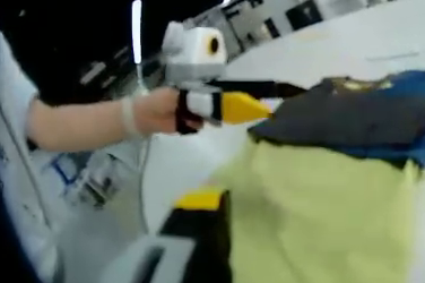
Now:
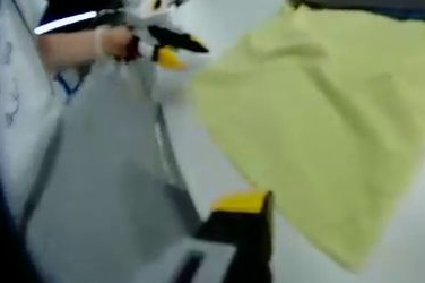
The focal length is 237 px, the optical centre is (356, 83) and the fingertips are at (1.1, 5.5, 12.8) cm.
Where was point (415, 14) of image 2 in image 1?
[372, 151]
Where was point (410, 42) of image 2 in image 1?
[371, 192]
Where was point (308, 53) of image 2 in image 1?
[267, 213]
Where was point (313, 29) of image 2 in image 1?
[274, 178]
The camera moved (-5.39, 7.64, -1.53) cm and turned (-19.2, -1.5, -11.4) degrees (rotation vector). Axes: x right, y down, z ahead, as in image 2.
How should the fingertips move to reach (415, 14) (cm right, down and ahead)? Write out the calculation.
Same point in image 1: (372, 151)
Lens distortion: too large to triangulate
Depth by eye: about 28.0 cm
Right of the camera: about 7.3 cm
Down from the camera: about -8.7 cm
From the fingertips = (right, down, depth) - fingertips = (7.3, -8.7, 28.0) - (1.1, 5.5, 12.8) = (6.2, -14.2, 15.2) cm
Would closing now pinch that exact spot? no
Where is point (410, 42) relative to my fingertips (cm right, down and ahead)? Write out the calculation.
Same point in image 1: (371, 192)
Lens distortion: too large to triangulate
Depth by eye: about 24.5 cm
Right of the camera: about 5.8 cm
Down from the camera: about -4.4 cm
From the fingertips = (right, down, depth) - fingertips = (5.8, -4.4, 24.5) - (1.1, 5.5, 12.8) = (4.7, -9.9, 11.7) cm
Would closing now pinch that exact spot? no
